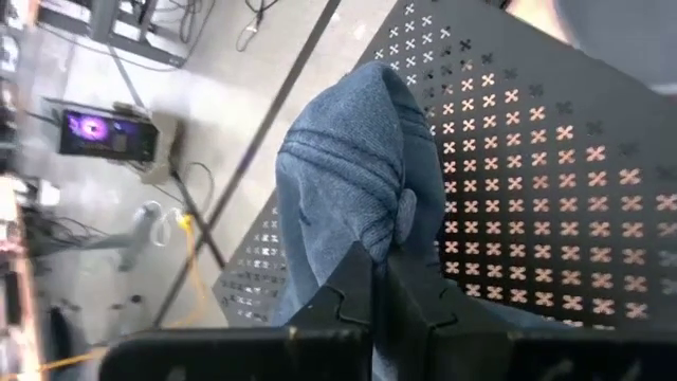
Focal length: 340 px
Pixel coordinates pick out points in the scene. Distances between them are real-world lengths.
Now find how far the point at <46, 127> is from the point at <300, 224>. Answer in a sentence. Answer: The straight-line distance between the point at <300, 224> and the point at <46, 127> is 2.53 m.
Compute the norm of the vector from the point at <246, 78> to the point at <227, 232>. Answer in a sentence. Answer: The real-world distance between the point at <246, 78> and the point at <227, 232> is approximately 0.87 m.
Which would the camera see as farther away: the point at <16, 222> or the point at <300, 224>? Answer in a sentence. Answer: Between the point at <300, 224> and the point at <16, 222>, the one that lies farther from the camera is the point at <16, 222>.
